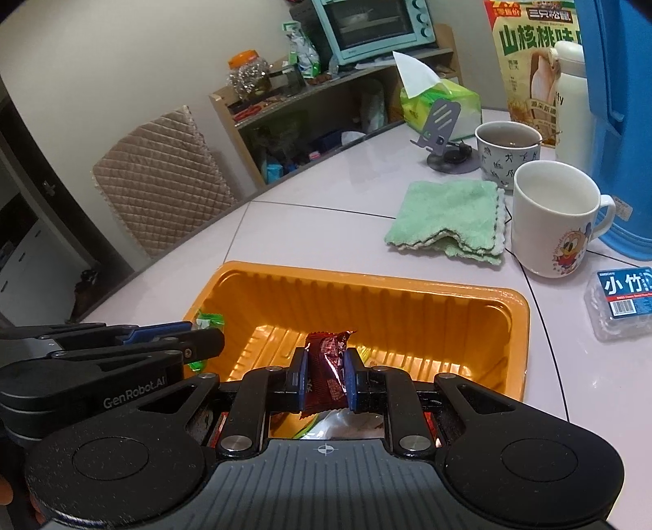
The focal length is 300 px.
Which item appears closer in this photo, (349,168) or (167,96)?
(349,168)

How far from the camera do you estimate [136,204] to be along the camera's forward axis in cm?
91.8

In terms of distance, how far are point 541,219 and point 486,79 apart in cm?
103.5

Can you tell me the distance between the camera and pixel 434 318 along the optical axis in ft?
0.66

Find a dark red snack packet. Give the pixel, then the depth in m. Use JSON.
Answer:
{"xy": [328, 369], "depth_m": 0.135}

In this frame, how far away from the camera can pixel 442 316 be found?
19.7 centimetres

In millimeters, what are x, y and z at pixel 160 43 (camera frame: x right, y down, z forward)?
(-635, -914, 767)

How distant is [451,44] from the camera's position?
0.82 meters

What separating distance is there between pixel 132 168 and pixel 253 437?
111.5 centimetres

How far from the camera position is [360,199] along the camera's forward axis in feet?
1.33

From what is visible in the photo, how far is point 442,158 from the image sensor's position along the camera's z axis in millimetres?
408

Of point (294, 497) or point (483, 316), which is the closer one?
point (294, 497)

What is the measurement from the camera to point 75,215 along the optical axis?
213.0cm

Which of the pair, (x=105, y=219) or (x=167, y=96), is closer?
(x=167, y=96)

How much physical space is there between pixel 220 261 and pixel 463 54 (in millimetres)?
1139

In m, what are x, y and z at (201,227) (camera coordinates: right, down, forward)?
(-0.226, -0.099, 0.517)

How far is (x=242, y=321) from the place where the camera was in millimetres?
298

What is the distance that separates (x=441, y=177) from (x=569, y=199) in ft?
0.66

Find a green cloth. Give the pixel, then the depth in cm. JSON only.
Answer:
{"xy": [446, 215], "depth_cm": 29.3}
